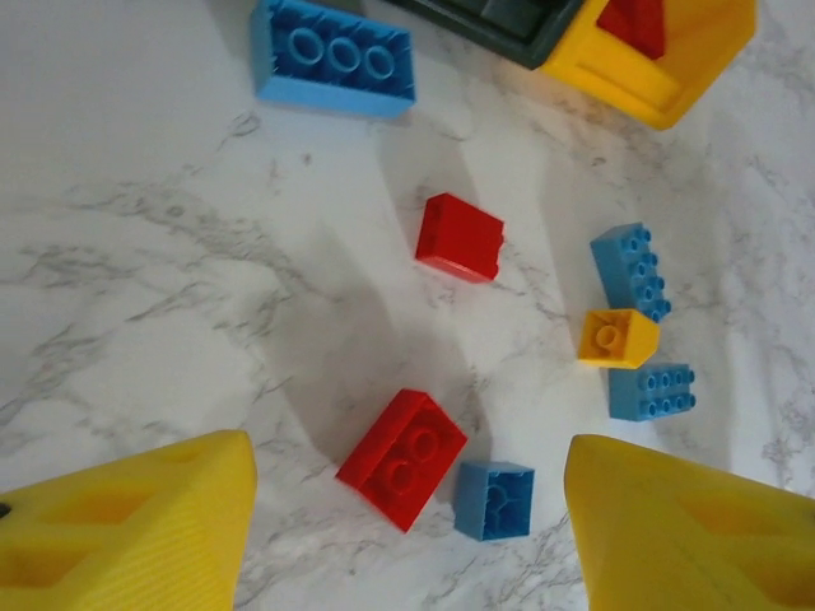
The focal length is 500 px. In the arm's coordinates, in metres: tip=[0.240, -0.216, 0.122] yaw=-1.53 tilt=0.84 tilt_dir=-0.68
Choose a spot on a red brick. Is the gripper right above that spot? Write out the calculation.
Red brick: pixel (401, 456)
Where the gripper would land: (236, 399)
Error right in the image ≈ 0.061 m
Error up in the image ≈ -0.025 m
Image right, in the arm's axes = (cos(yaw), sin(yaw)) = (cos(-1.53), sin(-1.53)) = (0.041, -0.999)
Image up, in the arm's axes = (-sin(yaw), cos(yaw)) = (0.999, 0.041)
Move = error right × image right + error up × image up = 0.061 × (0.041, -0.999) + (-0.025) × (0.999, 0.041) = (-0.022, -0.062) m
Goal = tip + move = (0.240, -0.216) + (-0.022, -0.062) = (0.218, -0.278) m
Length of the move = √((-0.022)² + (-0.062)²) = 0.066 m
Lined up (within 0.02 m)? 0.066 ≥ 0.02, so no
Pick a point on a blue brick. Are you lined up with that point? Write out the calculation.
Blue brick: pixel (494, 499)
Where the gripper would land: (236, 399)
Error right in the image ≈ 0.119 m
Error up in the image ≈ -0.053 m
Image right, in the arm's axes = (cos(yaw), sin(yaw)) = (cos(-1.53), sin(-1.53)) = (0.041, -0.999)
Image up, in the arm's axes = (-sin(yaw), cos(yaw)) = (0.999, 0.041)
Move = error right × image right + error up × image up = 0.119 × (0.041, -0.999) + (-0.053) × (0.999, 0.041) = (-0.048, -0.121) m
Goal = tip + move = (0.240, -0.216) + (-0.048, -0.121) = (0.192, -0.337) m
Length of the move = √((-0.048)² + (-0.121)²) = 0.130 m
Lined up (within 0.02 m)? 0.130 ≥ 0.02, so no
